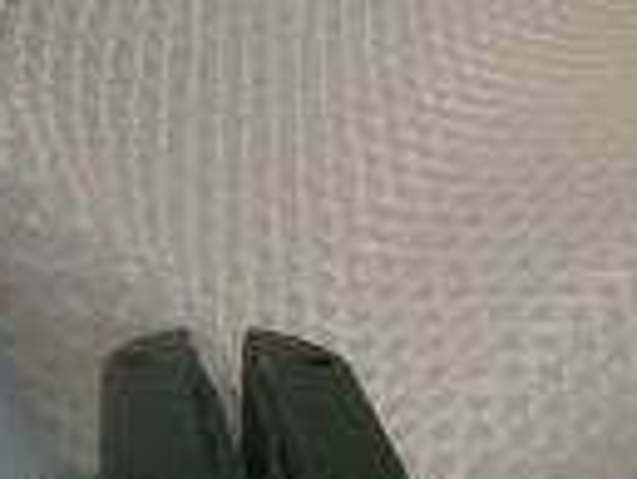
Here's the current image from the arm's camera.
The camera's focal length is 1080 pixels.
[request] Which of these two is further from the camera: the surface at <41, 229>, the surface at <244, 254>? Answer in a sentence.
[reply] For the surface at <41, 229> versus the surface at <244, 254>, the deeper object is the surface at <244, 254>.
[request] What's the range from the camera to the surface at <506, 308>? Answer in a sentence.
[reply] In this image, the depth of the surface at <506, 308> is roughly 14.6 centimetres.
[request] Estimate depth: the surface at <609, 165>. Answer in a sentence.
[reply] The estimated depth of the surface at <609, 165> from the camera is 17.7 centimetres.
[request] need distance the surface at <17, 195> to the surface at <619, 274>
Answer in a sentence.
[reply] The direct distance between the surface at <17, 195> and the surface at <619, 274> works out to 8.0 centimetres.
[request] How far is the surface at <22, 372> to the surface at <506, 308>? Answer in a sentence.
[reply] The vector from the surface at <22, 372> to the surface at <506, 308> has a length of 6.4 centimetres.
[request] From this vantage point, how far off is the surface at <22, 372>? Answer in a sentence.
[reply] The range from the camera to the surface at <22, 372> is 13.6 centimetres.
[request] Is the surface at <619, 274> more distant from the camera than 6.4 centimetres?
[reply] yes
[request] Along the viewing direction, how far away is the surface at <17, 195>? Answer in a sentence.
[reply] The camera is separated from the surface at <17, 195> by 11.7 centimetres.
